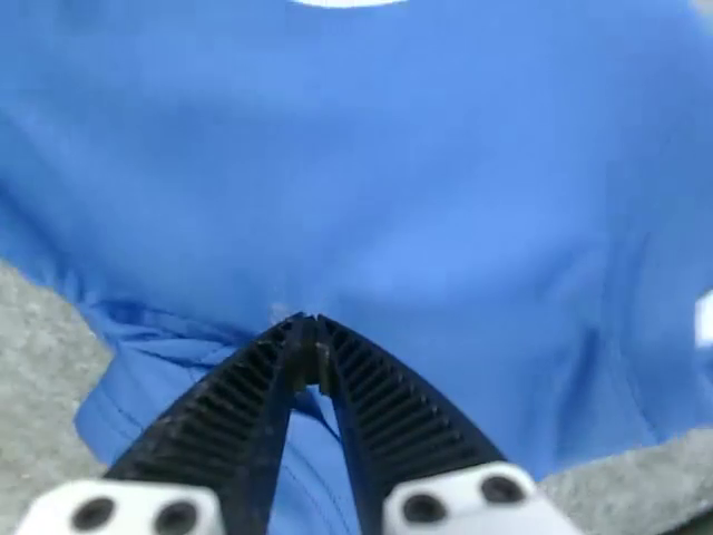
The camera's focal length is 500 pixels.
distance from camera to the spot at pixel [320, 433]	15.6 centimeters.
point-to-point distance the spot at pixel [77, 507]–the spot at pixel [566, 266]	12.8 centimeters.
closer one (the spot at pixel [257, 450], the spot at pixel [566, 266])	The spot at pixel [257, 450].
